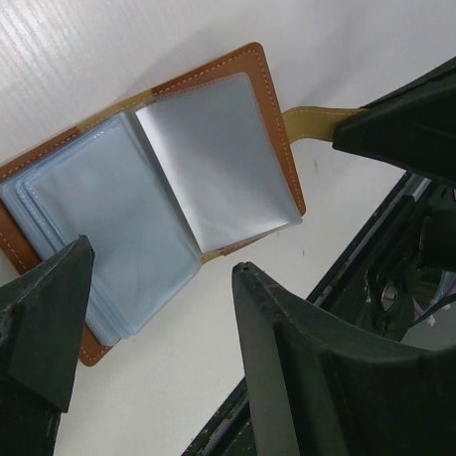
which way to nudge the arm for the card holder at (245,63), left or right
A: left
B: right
B
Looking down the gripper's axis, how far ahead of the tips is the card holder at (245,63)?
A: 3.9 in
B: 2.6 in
A
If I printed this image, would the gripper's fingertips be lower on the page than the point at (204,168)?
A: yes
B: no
A
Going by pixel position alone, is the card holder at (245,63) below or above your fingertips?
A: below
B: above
B
